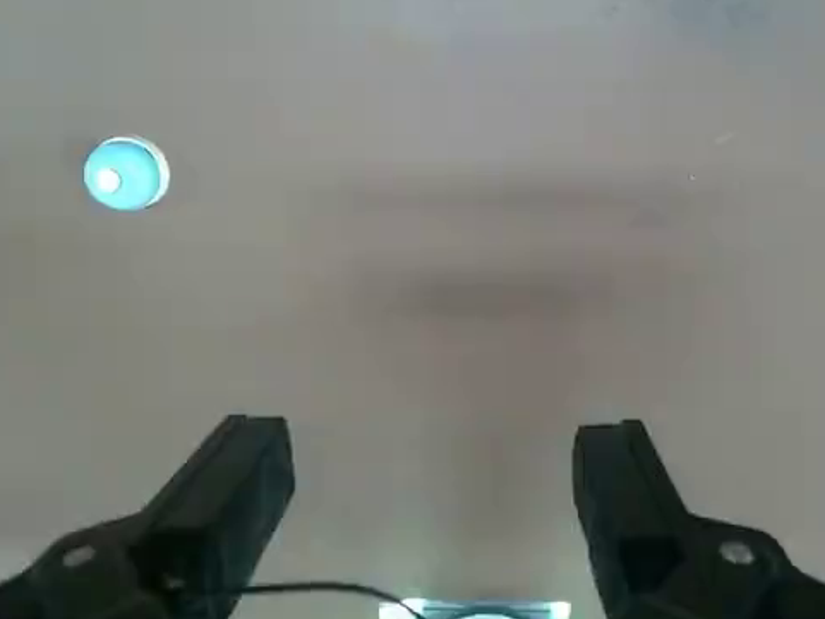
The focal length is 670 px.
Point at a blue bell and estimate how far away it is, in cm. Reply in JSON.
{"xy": [126, 174], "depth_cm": 54.3}
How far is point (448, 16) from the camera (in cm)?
54.1
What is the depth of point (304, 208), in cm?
58.1
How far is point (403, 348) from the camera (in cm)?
61.6
